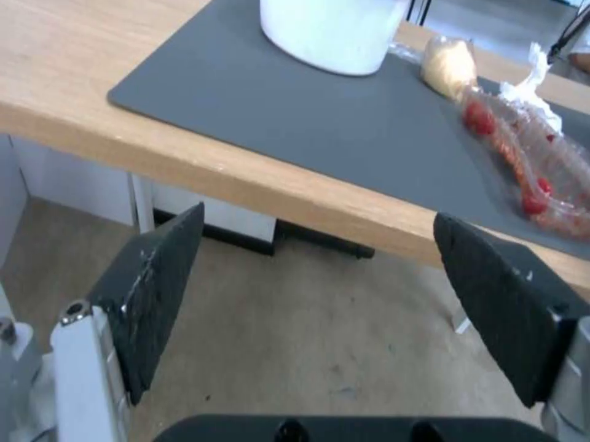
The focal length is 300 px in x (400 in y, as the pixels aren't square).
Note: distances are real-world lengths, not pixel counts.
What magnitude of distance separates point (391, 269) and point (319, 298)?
393 millimetres

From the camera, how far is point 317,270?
126.7 cm

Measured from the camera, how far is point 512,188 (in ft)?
1.08

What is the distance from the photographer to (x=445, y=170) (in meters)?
0.32

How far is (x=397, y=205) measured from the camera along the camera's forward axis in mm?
269

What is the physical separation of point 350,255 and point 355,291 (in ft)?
0.51

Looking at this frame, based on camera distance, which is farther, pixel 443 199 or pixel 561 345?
pixel 443 199

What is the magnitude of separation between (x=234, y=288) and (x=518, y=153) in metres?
0.97

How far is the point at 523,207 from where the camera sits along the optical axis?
28.9 centimetres

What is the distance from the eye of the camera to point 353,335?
3.671ft

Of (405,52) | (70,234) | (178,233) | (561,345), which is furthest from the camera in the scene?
(70,234)

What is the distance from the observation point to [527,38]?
2647 mm

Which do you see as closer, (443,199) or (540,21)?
(443,199)

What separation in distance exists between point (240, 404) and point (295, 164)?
0.78 m

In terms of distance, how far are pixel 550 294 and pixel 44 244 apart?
1.35 metres

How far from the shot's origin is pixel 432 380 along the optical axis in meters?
1.08

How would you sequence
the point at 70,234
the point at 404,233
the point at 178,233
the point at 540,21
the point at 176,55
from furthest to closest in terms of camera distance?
the point at 540,21
the point at 70,234
the point at 176,55
the point at 404,233
the point at 178,233

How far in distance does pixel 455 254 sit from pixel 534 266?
0.03 m

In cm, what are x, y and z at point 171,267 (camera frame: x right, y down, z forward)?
(-4.1, 1.1, 10.0)

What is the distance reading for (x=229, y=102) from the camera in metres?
0.31

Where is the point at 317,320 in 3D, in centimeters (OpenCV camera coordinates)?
(8.9, 27.5, 112.4)

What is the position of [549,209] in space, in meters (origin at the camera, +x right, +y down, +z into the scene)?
(0.236, -0.009, 0.273)

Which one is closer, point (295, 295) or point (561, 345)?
point (561, 345)
